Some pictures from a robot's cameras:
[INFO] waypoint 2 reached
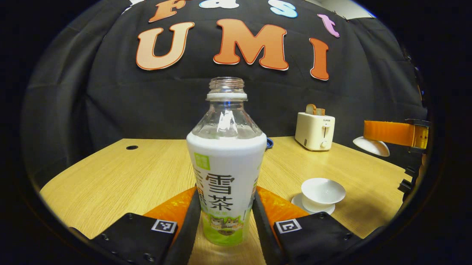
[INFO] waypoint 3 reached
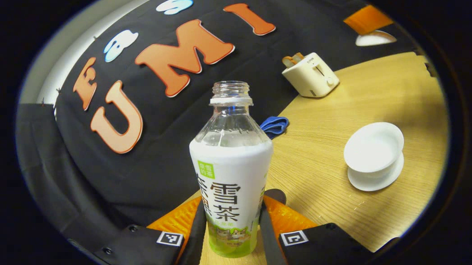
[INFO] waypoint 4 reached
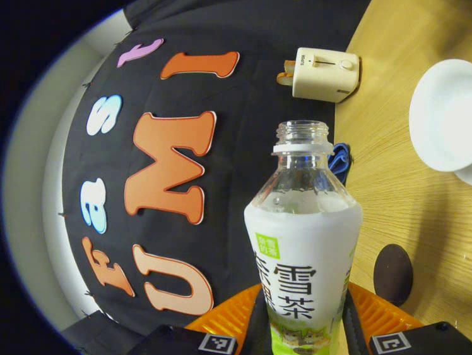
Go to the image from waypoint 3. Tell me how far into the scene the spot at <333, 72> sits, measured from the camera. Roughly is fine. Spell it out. Fifty-one centimetres.
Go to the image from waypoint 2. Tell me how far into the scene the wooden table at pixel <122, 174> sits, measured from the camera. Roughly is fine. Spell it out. Twenty-six centimetres.
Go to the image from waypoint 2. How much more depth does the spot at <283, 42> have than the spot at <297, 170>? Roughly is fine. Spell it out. Eighteen centimetres.
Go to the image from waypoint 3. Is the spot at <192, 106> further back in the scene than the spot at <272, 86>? No.
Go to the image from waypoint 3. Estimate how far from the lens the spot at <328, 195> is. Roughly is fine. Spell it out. Seventeen centimetres.
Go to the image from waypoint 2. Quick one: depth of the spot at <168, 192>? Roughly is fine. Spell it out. Twenty-four centimetres.
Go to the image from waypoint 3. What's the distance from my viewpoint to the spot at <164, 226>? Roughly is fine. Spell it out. Eight centimetres.
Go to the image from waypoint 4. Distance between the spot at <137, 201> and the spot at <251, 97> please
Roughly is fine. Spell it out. Fifty-three centimetres.
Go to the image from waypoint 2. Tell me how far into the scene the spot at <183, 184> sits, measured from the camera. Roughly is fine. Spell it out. Twenty-seven centimetres.
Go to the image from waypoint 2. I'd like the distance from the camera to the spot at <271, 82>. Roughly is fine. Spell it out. Sixty centimetres.
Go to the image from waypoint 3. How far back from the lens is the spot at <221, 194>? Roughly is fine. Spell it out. Nine centimetres.
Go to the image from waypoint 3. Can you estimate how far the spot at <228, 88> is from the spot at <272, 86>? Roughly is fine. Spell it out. Fifty-eight centimetres.
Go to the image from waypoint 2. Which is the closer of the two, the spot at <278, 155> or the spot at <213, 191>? The spot at <213, 191>.
